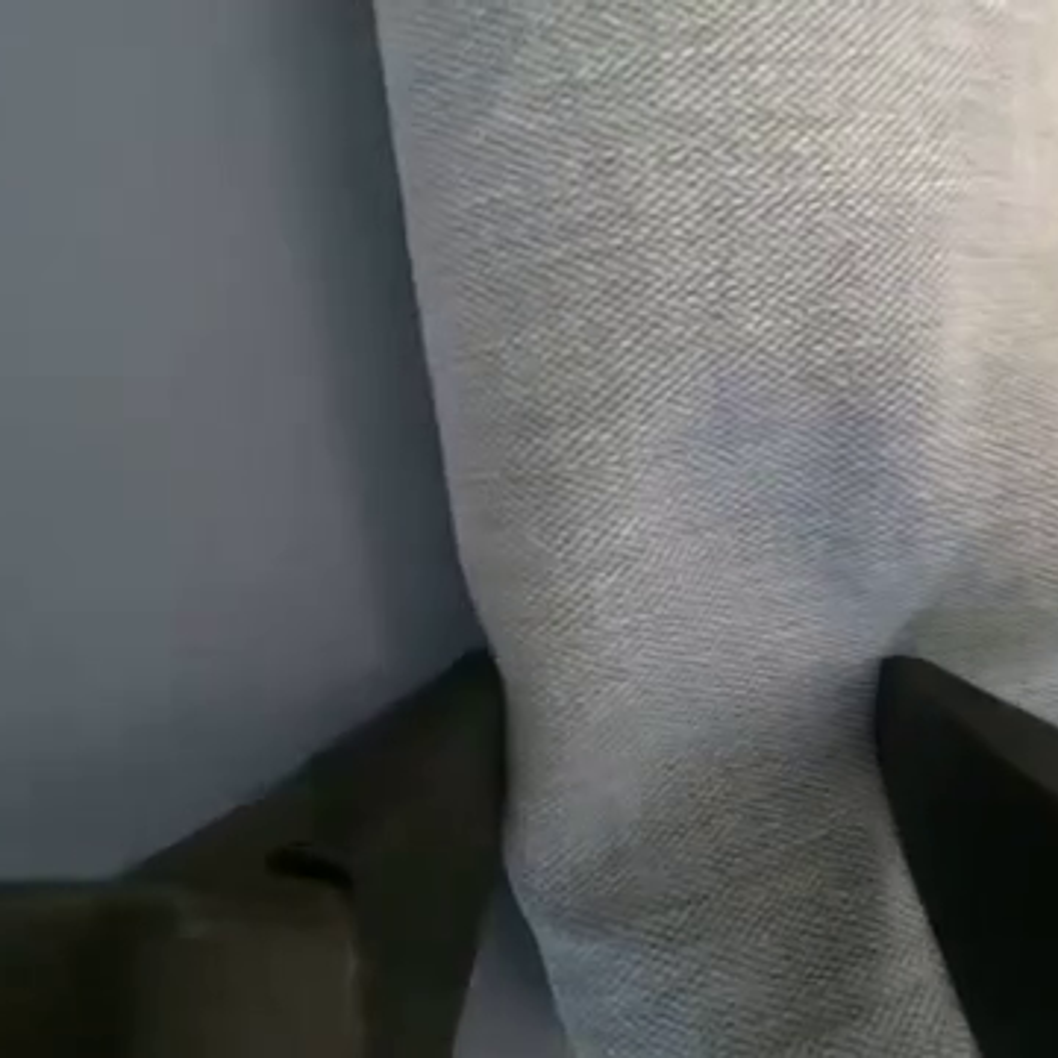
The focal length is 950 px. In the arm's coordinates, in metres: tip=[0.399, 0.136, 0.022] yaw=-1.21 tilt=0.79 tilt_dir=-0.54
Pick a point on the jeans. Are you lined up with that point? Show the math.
Jeans: pixel (889, 442)
Going straight down, the gripper lands at: (687, 694)
Gap right in the picture ≈ 0.008 m
Gap up in the picture ≈ 0.027 m
Picture right, in the arm's axes = (cos(yaw), sin(yaw)) = (cos(-1.21), sin(-1.21)) = (0.353, -0.936)
Picture up, in the arm's axes = (-sin(yaw), cos(yaw)) = (0.936, 0.353)
Move = gap right * picture right + gap up * picture up = 0.008 * (0.353, -0.936) + 0.027 * (0.936, 0.353) = (0.028, 0.002) m
Target = tip + move = (0.399, 0.136) + (0.028, 0.002) = (0.427, 0.138) m
Distance to move = sqrt(0.028^2 + 0.002^2) = 0.028 m
Lined up (within 0.02 m)? 0.028 >= 0.02, so no
